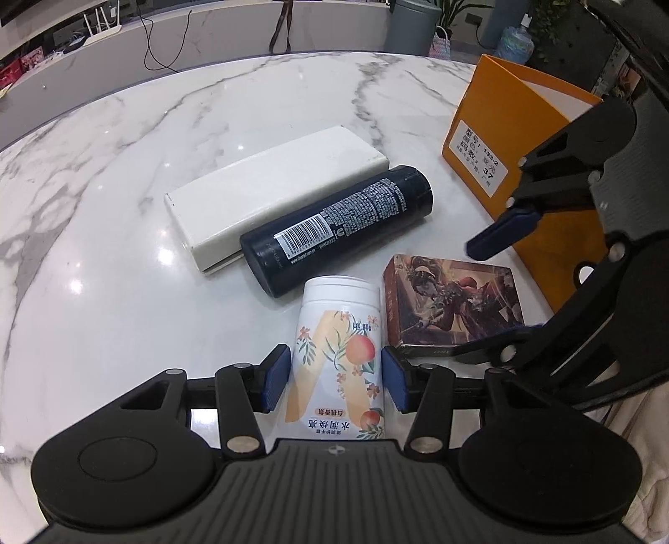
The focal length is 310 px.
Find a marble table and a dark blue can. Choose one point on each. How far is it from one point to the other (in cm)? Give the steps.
Marble table: at (125, 167), depth ≈ 23.1 cm
Dark blue can: at (338, 228), depth ≈ 18.1 cm
Offset in the image plane ≈ 21.4 cm
Depth offset = 23.1 - 18.1 = 5.0 cm
Straight-line distance = √(offset in the image plane² + depth offset²) = √(21.4² + 5.0²) = 22.0 cm
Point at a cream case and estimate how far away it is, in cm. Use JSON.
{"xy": [272, 184], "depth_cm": 19.3}
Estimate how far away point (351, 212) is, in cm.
18.6
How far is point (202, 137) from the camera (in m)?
0.26
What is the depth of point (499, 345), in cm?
12.9
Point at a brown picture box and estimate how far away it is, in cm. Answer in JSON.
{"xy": [452, 305], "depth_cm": 17.2}
